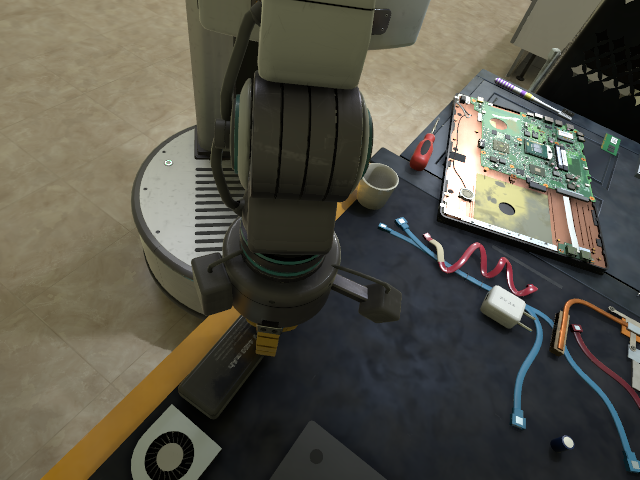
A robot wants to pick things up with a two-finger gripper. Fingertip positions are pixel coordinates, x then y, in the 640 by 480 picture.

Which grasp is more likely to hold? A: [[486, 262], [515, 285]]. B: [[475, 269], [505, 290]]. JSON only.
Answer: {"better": "A", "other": "slips"}

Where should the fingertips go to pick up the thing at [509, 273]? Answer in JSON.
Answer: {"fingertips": [[483, 266], [518, 279]]}

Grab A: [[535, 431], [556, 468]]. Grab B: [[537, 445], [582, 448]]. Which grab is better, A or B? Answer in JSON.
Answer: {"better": "B", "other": "slips"}

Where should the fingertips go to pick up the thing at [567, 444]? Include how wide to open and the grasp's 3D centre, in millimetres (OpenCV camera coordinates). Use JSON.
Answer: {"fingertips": [[549, 427], [568, 463]], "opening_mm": 35, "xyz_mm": [246, 212, 415]}

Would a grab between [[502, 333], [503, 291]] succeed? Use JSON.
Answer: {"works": true}

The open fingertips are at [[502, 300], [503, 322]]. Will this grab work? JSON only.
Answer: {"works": false, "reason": "too_narrow"}

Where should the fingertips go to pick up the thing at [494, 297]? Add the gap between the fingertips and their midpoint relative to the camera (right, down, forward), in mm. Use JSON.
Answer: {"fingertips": [[475, 293], [537, 333]], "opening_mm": 84, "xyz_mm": [232, 91, 503]}

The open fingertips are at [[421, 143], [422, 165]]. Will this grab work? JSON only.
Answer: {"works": false, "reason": "too_narrow"}

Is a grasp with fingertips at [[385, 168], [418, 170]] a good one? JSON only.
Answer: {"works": false, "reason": "finger_hits_object"}

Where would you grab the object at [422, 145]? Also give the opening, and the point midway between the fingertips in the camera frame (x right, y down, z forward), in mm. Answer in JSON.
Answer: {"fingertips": [[408, 148], [435, 160]], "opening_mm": 48, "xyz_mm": [169, -142, 667]}

